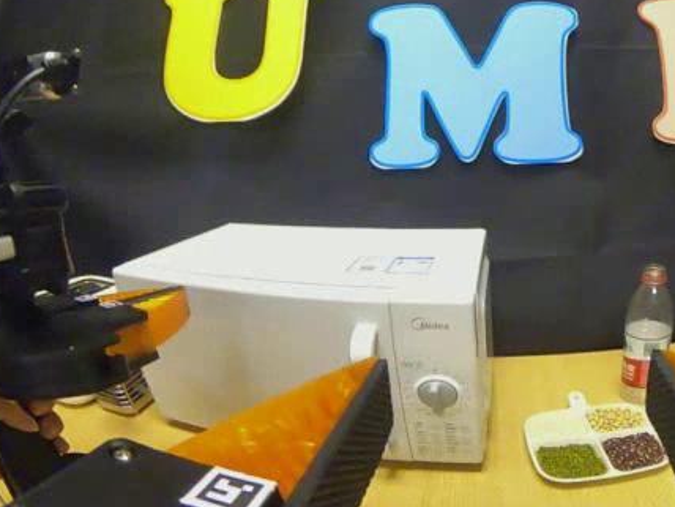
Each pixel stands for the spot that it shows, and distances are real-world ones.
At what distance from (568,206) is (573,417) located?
15.27 inches

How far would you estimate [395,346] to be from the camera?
0.477 meters

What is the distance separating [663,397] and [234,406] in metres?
0.531

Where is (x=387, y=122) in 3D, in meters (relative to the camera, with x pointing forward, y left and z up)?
(0.793, -0.076, 0.239)

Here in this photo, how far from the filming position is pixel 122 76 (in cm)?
90.0

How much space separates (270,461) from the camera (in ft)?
0.351

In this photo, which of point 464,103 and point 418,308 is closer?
point 418,308

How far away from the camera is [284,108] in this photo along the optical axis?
2.733 feet

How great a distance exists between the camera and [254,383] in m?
0.551

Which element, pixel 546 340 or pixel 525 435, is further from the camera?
pixel 546 340

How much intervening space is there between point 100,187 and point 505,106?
80.3 centimetres

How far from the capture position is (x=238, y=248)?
0.673 m

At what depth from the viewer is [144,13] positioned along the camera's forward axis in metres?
0.865

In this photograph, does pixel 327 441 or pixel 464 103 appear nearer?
pixel 327 441

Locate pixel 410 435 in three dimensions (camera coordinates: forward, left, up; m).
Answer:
(0.509, -0.062, -0.220)

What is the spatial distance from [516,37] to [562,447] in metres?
0.693

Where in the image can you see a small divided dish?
(595, 439)

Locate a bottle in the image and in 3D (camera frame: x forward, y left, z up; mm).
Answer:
(647, 327), at (536, -368, -121)

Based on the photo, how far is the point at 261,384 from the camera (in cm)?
54.9
